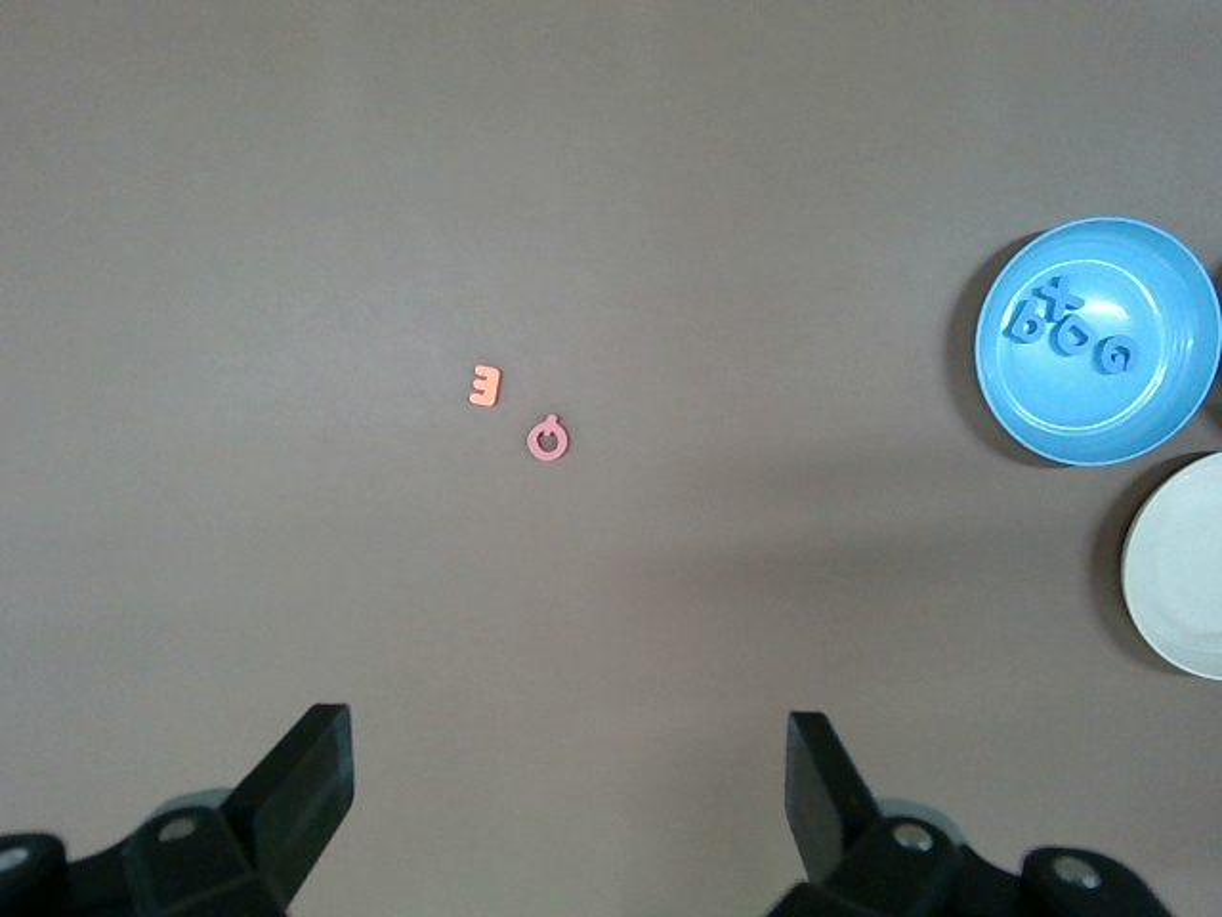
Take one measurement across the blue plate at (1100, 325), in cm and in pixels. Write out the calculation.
Actual span ≈ 19.8 cm
Edge pixels: (1098, 218), (1098, 465)
Apparent span = 465 − 218 = 247 px
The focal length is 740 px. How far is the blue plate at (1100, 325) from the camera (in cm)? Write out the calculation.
Distance = focal length × actual span ÷ apparent span = 740 × 19.8 ÷ 247 = 59.3 cm
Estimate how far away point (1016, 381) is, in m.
0.614
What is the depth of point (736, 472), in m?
0.629
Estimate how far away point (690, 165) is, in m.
0.603
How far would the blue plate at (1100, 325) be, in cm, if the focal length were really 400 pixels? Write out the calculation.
Distance = focal length × actual span ÷ apparent span = 400 × 19.8 ÷ 247 = 32.1 cm
